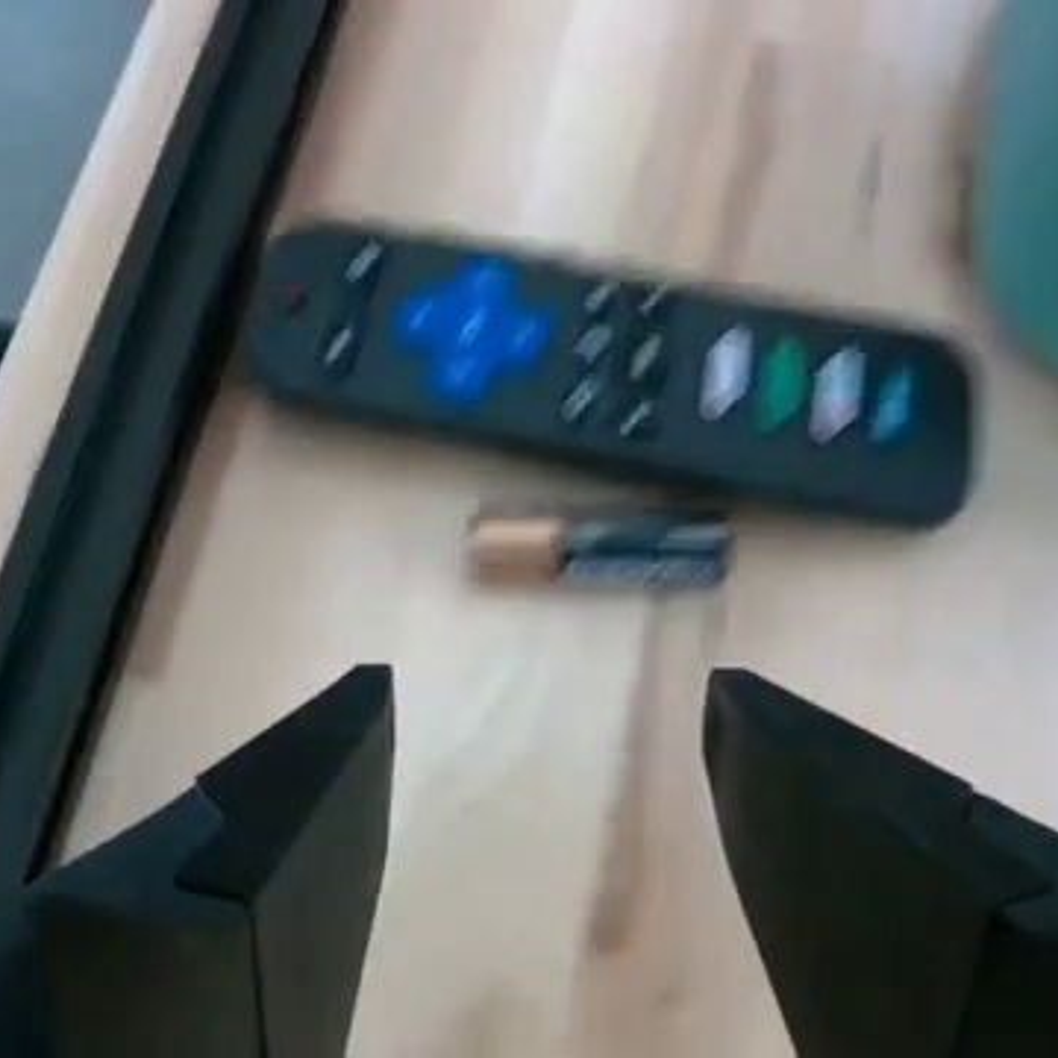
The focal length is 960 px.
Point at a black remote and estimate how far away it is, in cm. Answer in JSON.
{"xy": [615, 371], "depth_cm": 17.6}
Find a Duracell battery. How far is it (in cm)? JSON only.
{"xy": [648, 548], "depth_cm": 17.4}
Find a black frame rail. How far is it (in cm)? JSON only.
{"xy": [92, 524], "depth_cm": 16.7}
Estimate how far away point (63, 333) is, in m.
0.195
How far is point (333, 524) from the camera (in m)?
0.185
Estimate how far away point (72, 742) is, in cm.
16.4
